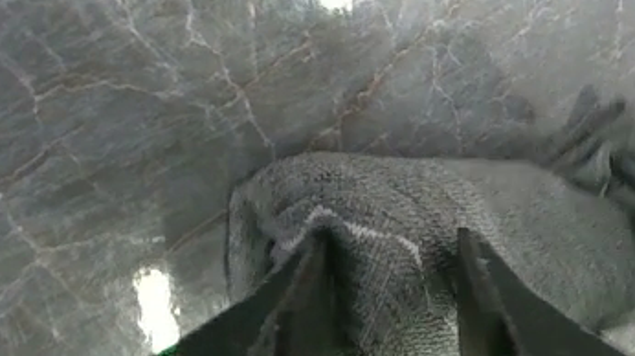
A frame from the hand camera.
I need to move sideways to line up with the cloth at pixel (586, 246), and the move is 5.5 centimetres to the right.
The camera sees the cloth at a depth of 20.6 centimetres.
